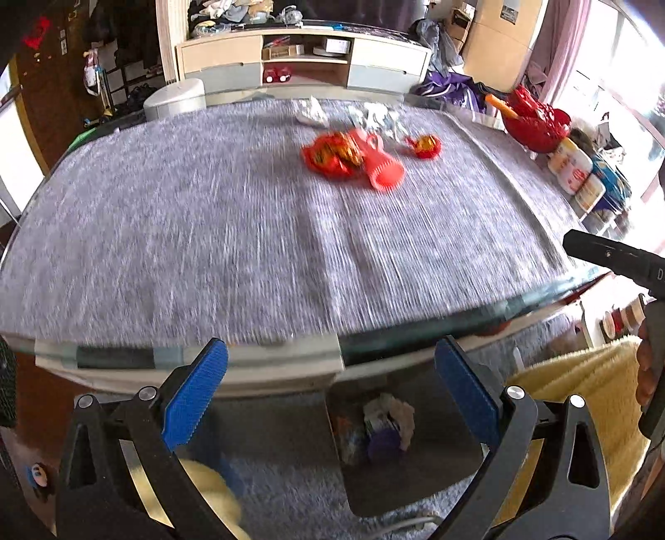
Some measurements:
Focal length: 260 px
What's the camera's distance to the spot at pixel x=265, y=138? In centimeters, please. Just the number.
28.8
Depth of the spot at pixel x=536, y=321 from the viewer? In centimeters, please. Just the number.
60.9
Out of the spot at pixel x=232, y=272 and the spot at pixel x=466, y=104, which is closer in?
spot at pixel x=232, y=272
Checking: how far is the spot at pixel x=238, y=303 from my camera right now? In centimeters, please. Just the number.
16.8
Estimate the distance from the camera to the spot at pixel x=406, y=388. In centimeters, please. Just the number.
46.8
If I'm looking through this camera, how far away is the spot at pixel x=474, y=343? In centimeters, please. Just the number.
51.3
